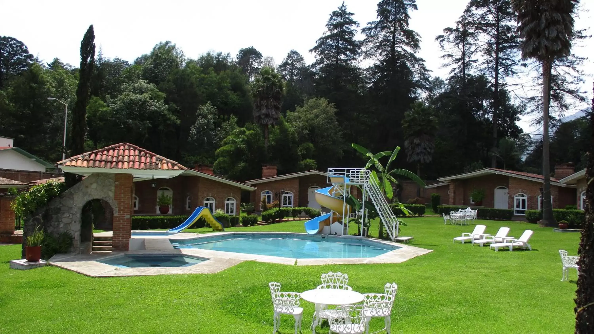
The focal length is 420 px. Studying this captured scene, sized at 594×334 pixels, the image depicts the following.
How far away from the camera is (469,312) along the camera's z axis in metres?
7.50

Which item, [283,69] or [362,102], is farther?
[283,69]

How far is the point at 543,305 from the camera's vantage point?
8.09m

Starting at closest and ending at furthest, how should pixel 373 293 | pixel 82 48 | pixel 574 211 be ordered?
pixel 373 293
pixel 82 48
pixel 574 211

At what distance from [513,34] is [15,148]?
52185mm

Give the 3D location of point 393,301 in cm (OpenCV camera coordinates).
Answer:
(145, 201, 634)

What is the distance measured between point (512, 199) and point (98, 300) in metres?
33.0

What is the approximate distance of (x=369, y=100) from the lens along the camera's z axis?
56.1m

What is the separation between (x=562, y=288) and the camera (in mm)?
9539

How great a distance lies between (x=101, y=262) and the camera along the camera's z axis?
11617mm

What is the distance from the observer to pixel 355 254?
56.5ft

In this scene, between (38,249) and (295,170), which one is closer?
(38,249)

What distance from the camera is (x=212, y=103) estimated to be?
5572 centimetres

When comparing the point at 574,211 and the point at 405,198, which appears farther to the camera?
the point at 405,198

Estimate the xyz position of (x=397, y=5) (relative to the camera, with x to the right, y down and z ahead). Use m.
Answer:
(12.98, -20.89, 54.88)

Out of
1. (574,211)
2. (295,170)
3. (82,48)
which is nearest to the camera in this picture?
(82,48)

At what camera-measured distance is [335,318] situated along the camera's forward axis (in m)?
5.52

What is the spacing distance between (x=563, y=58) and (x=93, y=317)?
50207mm

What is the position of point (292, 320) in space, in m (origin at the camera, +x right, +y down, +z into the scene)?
(-0.07, 2.55, 7.02)

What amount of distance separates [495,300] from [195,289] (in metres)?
6.06

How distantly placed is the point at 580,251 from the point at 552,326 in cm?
351

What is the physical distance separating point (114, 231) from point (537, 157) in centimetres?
5269

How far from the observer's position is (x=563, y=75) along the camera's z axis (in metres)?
44.9
